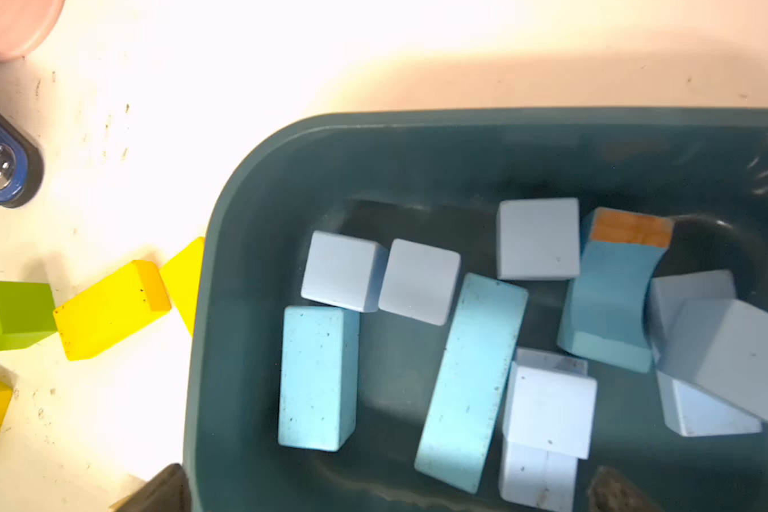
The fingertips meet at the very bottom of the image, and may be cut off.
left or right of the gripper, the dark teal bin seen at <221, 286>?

Compared with the jaws, the dark teal bin seen at <221, 286> is off to the left.

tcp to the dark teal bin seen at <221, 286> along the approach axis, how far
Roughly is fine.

Counting only the direction the gripper points, the dark teal bin seen at <221, 286> is ahead of the jaw tips by 3 in.

